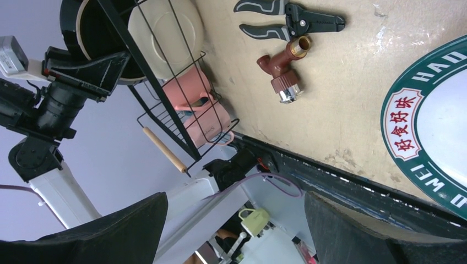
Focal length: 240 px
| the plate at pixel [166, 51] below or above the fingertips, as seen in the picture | Above. |
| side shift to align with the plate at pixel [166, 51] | 11.9 cm to the left. |
